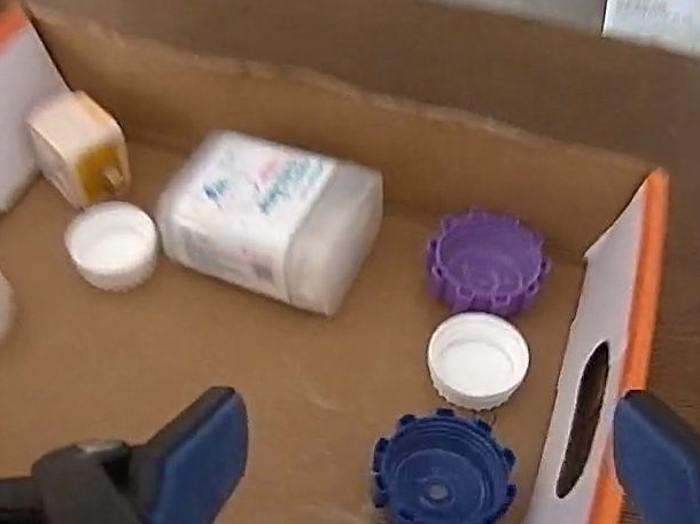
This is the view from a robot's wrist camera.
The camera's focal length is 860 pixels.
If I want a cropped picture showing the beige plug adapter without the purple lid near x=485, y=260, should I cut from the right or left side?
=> right
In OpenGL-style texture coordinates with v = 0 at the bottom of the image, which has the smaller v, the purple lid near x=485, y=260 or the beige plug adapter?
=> the purple lid
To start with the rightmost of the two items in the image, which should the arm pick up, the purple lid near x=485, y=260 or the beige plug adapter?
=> the purple lid
